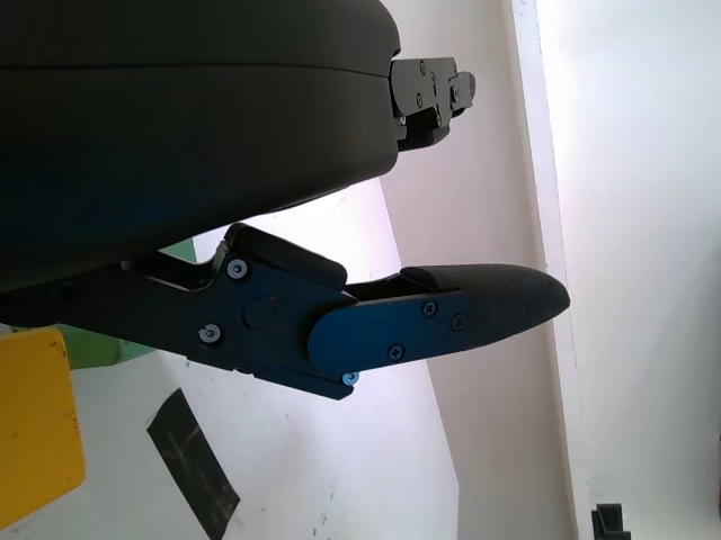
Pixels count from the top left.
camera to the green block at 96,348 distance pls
14.0cm
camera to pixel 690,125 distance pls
49.6cm
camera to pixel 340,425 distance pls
35.6cm
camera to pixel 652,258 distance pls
55.9cm
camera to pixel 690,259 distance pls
54.9cm
